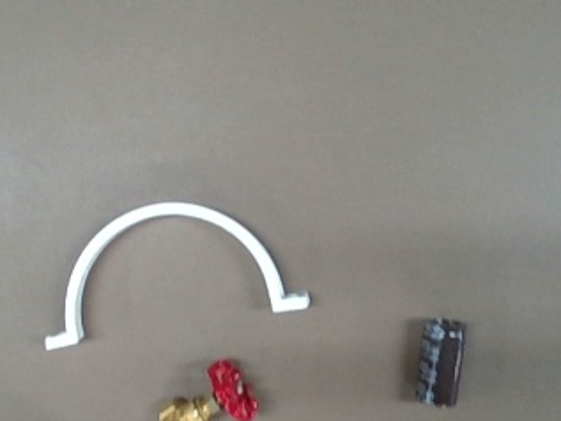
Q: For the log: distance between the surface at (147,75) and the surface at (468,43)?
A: 235 millimeters
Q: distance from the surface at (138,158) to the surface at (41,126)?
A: 78 millimeters
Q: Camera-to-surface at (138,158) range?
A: 520 millimeters
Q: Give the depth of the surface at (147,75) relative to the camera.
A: 521 millimeters
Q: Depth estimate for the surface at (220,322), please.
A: 521 millimeters
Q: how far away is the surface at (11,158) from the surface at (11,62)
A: 71 millimeters
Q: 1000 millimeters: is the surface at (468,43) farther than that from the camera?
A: no
